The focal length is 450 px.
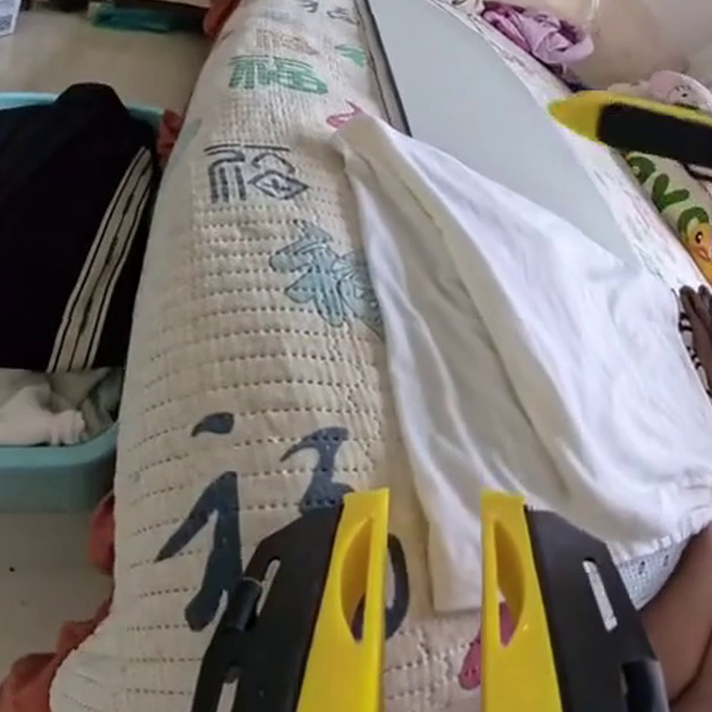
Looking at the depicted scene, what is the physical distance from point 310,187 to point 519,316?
18.0 centimetres

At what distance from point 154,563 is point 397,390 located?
0.495 ft

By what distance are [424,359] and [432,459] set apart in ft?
0.219

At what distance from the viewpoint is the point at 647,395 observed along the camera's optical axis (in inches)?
15.56

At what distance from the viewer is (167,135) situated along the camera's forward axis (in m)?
0.621

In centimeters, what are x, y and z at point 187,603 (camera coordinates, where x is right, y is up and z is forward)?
(-7.6, -9.8, 16.3)

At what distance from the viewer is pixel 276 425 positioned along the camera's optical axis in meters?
0.209

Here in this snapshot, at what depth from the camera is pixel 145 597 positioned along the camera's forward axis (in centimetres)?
17.2

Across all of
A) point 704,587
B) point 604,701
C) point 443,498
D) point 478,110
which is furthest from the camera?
point 478,110

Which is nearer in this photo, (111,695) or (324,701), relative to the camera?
(324,701)

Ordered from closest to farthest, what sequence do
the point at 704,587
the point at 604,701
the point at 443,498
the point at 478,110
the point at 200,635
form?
the point at 604,701 → the point at 200,635 → the point at 443,498 → the point at 704,587 → the point at 478,110

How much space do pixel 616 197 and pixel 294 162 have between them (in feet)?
3.029

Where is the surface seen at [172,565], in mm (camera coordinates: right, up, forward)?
(-84, -85, 174)

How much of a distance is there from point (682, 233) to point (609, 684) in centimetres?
182.2

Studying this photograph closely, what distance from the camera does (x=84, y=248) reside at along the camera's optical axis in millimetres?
506

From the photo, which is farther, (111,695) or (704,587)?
(704,587)

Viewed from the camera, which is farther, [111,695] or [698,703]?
[698,703]

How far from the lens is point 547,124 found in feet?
3.036

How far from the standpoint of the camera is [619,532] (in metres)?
0.262

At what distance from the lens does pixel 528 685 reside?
5.4 cm

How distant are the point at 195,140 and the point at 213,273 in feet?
0.570

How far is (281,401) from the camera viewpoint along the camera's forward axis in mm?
216

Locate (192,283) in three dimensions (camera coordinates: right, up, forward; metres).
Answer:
(-0.095, 0.045, 0.260)
